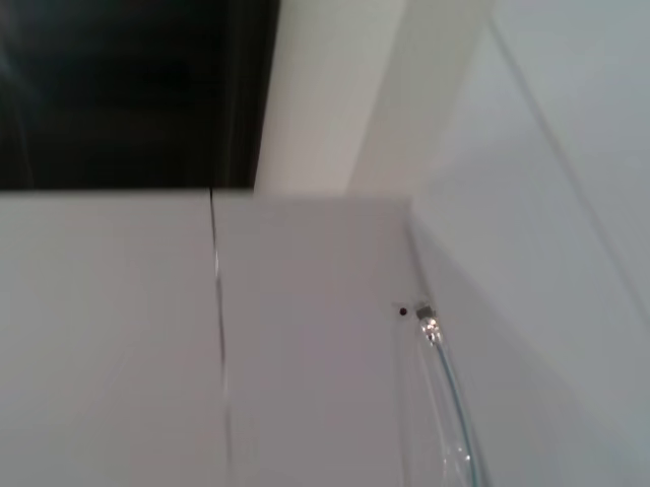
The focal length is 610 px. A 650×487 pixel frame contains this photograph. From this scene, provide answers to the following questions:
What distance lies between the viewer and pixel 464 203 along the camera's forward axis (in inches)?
34.47

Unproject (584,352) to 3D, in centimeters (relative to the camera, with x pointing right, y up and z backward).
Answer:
(26.0, -11.1, -64.0)

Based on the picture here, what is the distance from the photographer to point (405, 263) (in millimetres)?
1022

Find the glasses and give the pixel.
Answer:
(449, 400)

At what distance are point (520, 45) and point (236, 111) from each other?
248.2cm

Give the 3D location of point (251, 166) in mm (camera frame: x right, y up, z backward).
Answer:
(-428, 416, -3268)

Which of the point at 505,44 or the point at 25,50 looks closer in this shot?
the point at 505,44

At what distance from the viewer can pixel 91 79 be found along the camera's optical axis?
2.974m

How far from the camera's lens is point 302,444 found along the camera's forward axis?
2.730ft

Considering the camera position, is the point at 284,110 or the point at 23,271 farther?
the point at 284,110

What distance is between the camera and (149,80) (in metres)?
3.025

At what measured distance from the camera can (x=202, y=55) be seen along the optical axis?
2.950 meters

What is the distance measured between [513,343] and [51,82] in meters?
2.830

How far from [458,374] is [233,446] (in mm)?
341

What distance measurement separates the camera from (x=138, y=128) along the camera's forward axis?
3.218 m

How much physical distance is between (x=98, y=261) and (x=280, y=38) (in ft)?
5.827

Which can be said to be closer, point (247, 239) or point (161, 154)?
point (247, 239)

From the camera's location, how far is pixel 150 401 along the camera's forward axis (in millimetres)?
825
